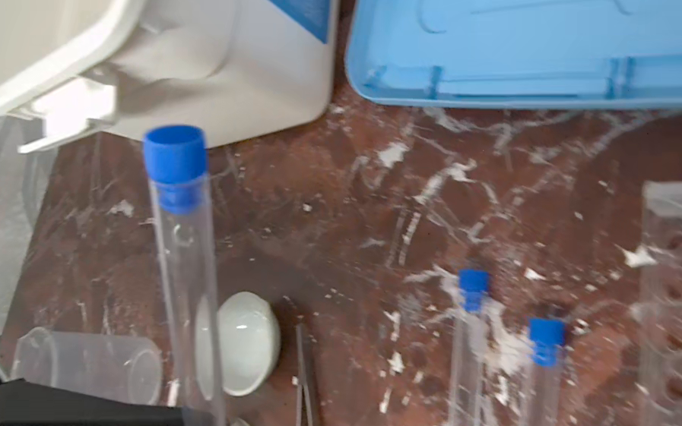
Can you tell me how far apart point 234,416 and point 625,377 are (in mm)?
269

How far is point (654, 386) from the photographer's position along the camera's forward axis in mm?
224

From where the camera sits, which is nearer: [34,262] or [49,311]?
[49,311]

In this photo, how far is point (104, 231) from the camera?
1.874ft

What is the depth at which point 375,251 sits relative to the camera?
13.12 inches

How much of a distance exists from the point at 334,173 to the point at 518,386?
0.595 feet

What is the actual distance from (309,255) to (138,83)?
0.154 metres

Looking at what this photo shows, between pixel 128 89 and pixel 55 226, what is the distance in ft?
1.372

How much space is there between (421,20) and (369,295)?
17.4 cm

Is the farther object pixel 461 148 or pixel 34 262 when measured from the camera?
pixel 34 262

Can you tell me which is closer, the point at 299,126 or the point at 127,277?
the point at 299,126

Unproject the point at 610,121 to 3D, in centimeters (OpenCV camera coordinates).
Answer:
(13.7, -4.4, 25.7)

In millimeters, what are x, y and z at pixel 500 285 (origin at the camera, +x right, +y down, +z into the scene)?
(86, 37, 277)

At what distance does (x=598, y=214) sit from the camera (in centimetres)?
25.2

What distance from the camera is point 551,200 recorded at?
268mm

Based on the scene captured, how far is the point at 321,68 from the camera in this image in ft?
1.209

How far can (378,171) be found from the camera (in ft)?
1.132

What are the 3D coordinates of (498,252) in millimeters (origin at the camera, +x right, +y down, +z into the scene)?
(86, 20, 281)

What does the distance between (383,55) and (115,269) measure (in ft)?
1.174

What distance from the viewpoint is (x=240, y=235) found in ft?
1.387

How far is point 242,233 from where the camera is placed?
1.383ft

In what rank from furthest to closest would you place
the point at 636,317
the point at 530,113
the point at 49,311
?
the point at 49,311, the point at 530,113, the point at 636,317

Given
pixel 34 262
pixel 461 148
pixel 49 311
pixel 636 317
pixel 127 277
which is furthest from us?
pixel 34 262
